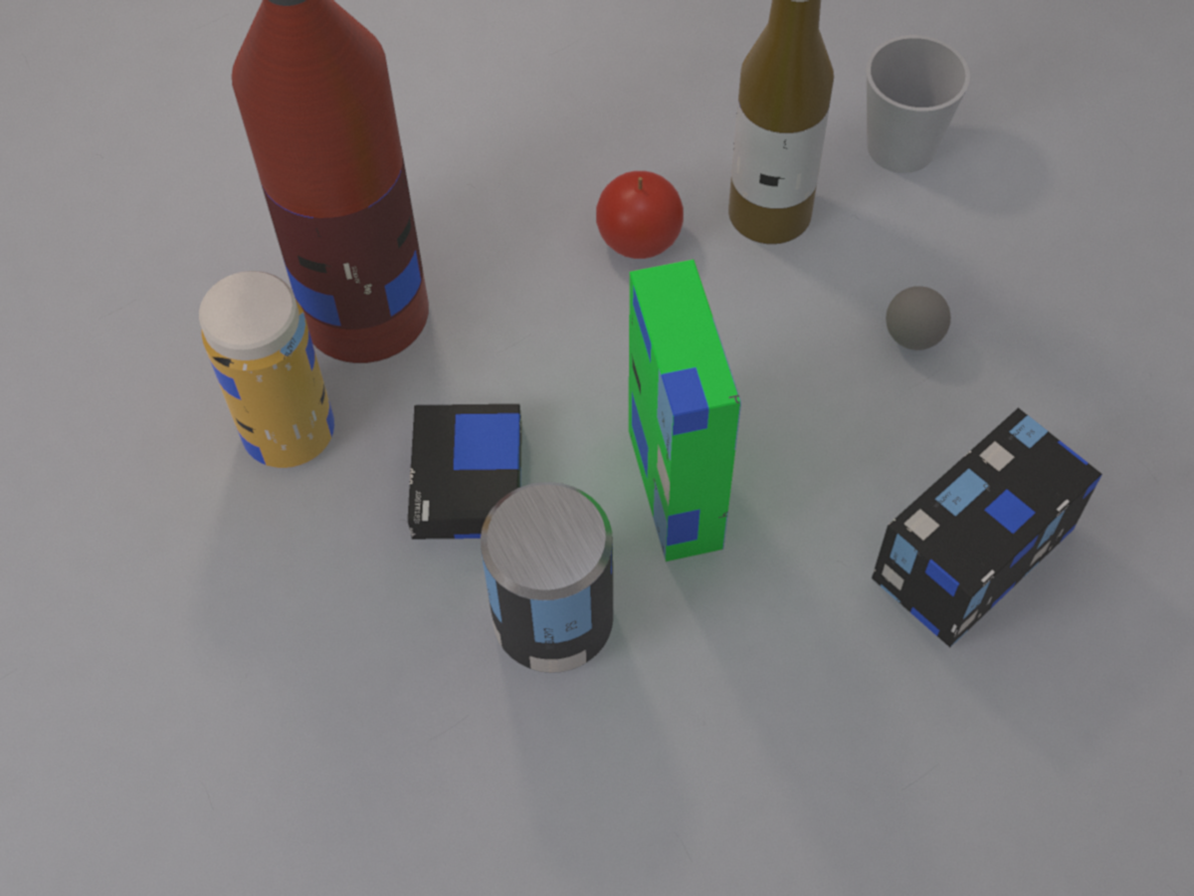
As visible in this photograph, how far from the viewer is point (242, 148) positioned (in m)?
1.181

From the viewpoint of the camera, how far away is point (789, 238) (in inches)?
44.39

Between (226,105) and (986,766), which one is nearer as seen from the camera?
(986,766)

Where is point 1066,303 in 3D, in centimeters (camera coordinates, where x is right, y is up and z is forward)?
(32.3, 10.0, 110.0)

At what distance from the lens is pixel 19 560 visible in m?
1.008

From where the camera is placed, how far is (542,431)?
1.052 m

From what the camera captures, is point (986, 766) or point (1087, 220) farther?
point (1087, 220)

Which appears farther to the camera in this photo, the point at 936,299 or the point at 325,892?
the point at 936,299

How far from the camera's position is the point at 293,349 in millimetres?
943

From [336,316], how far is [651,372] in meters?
0.245

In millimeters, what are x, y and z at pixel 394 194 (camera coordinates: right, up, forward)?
(-123, 153, 968)

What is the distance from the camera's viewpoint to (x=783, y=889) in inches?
35.29

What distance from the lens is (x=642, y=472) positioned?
102.4 centimetres

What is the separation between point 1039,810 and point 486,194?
567 mm

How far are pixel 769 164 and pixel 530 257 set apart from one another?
7.19 inches

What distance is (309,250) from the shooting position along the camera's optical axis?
0.979 metres

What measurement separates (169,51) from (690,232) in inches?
17.14
